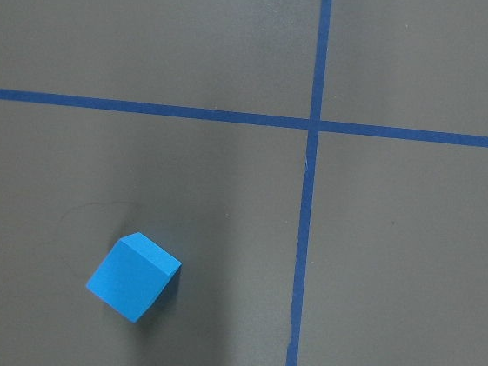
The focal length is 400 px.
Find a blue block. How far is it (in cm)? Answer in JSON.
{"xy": [137, 269], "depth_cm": 32.2}
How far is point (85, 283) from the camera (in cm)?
38.6
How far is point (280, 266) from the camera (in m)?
0.387
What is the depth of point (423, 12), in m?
0.384
